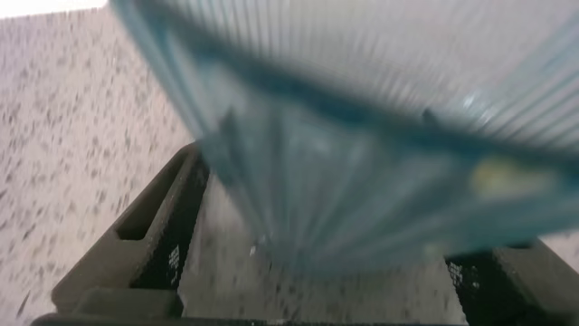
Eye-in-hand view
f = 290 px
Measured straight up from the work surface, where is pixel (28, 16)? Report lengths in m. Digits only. 0.000
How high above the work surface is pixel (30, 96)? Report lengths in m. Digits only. 0.000
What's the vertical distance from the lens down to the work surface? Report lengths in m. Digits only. 0.118
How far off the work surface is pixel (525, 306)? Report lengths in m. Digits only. 0.046
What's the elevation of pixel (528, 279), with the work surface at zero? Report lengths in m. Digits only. 0.046
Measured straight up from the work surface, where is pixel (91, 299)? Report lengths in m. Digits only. 0.049
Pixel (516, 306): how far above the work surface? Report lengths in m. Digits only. 0.043
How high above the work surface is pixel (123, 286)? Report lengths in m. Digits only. 0.045
